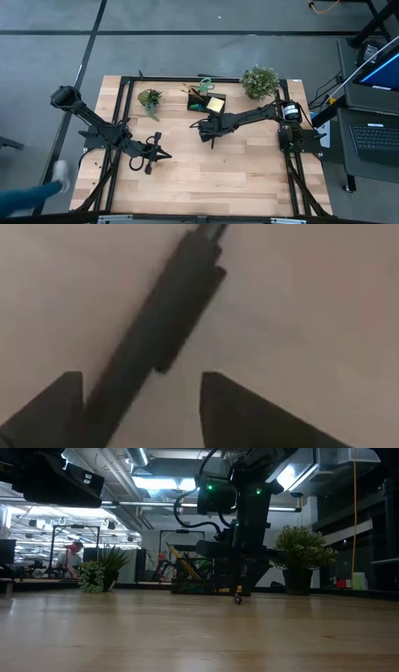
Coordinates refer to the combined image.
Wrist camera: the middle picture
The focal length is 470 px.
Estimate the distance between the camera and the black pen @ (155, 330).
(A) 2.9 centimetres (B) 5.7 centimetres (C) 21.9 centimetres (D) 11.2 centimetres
(D)
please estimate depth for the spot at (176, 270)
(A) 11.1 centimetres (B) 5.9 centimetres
(A)
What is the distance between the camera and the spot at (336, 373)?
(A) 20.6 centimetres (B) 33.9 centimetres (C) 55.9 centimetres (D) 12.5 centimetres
(D)
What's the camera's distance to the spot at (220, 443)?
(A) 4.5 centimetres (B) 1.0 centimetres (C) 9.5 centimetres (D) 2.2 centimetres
(C)
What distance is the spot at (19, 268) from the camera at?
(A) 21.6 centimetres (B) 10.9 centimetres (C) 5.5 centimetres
(B)
